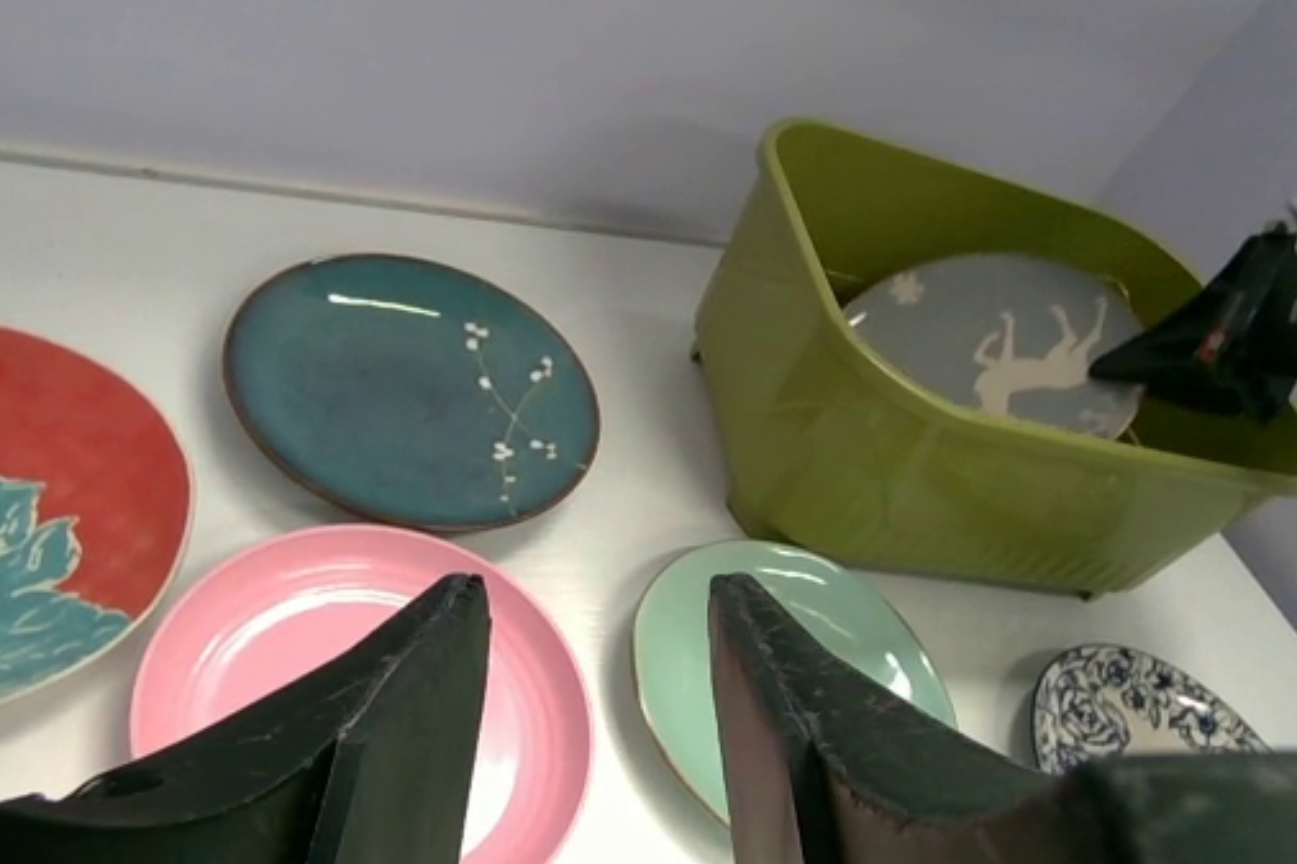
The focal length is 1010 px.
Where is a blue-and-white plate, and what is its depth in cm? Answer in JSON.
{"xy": [1106, 698], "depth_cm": 63.9}
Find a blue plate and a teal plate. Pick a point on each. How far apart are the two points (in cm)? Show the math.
Blue plate: pixel (401, 383), depth ≈ 58.6 cm
Teal plate: pixel (839, 606), depth ≈ 60.1 cm
Gap across the image ≈ 29.1 cm
Depth gap = 60.1 − 58.6 = 1.5 cm
Straight-line distance = √(gap across the image² + depth gap²) = √(29.1² + 1.5²) = 29.1 cm
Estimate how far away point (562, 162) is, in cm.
74.9
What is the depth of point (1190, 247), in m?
0.89
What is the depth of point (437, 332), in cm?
62.1
